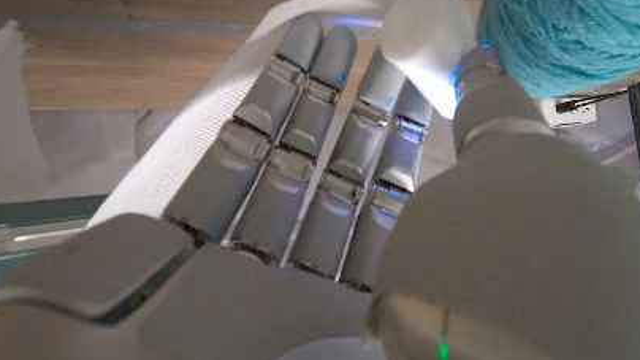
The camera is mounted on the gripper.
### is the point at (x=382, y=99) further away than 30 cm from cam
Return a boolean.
false

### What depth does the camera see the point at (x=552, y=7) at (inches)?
about 7 in

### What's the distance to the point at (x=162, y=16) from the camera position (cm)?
about 31 cm

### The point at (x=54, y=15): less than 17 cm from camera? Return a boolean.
false

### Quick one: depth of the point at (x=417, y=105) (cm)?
about 13 cm

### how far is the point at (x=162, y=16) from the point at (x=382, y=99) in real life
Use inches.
about 10 in

